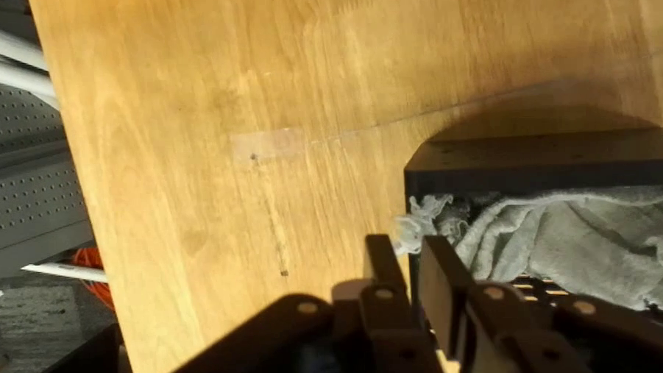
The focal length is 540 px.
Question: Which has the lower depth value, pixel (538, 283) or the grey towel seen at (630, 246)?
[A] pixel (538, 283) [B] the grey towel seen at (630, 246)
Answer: [B]

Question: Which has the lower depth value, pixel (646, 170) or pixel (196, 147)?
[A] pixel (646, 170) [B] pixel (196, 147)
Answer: [A]

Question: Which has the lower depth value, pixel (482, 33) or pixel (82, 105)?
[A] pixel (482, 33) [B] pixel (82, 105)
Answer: [A]

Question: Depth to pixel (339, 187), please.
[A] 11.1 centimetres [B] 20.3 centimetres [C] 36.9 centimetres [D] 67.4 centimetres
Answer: [C]

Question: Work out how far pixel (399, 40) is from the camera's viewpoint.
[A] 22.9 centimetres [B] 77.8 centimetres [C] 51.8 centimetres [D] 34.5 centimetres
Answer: [D]

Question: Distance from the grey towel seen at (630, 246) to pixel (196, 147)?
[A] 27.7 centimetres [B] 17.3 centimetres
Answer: [A]

